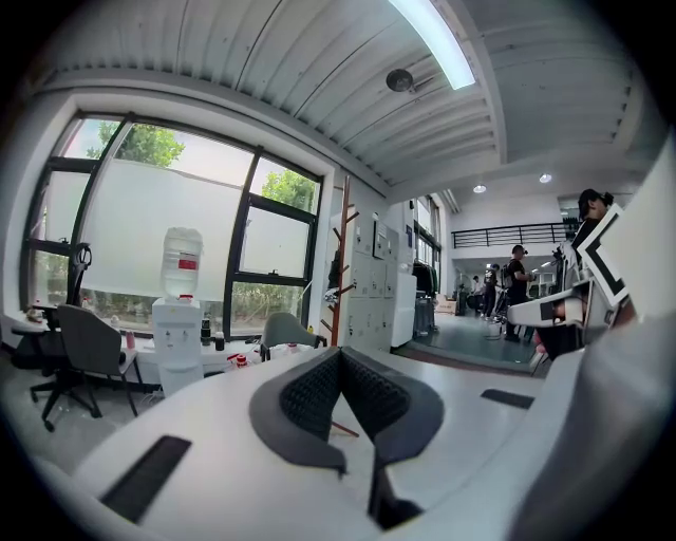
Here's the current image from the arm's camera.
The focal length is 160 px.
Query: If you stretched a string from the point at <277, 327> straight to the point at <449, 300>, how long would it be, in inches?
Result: 226.1 inches
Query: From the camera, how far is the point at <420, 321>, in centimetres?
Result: 256.7 centimetres
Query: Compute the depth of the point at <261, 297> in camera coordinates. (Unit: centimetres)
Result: 165.6 centimetres
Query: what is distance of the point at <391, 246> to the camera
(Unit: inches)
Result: 77.3 inches
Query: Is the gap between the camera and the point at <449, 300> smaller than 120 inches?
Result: no
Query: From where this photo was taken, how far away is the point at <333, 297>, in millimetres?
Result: 781 millimetres
